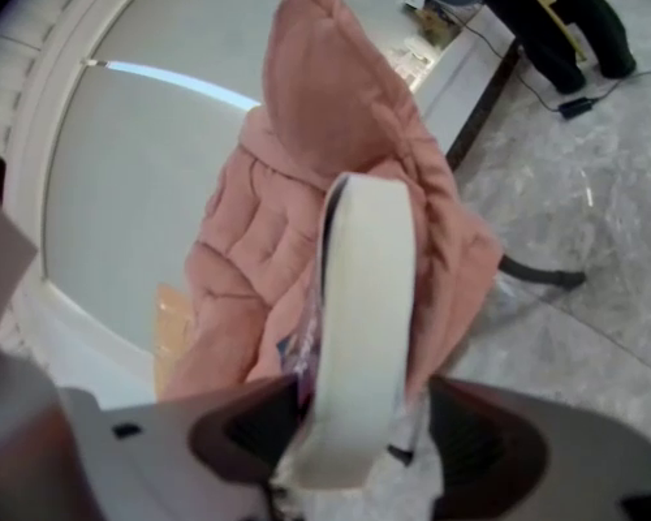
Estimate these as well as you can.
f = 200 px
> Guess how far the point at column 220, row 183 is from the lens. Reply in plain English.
The point at column 220, row 183 has a depth from the camera of 63.1 centimetres.
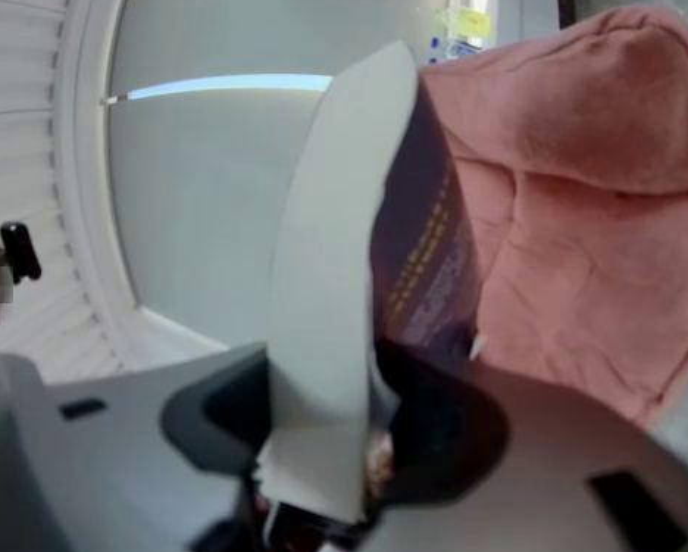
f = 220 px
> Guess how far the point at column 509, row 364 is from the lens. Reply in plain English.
The point at column 509, row 364 has a depth from the camera of 32.3 centimetres.
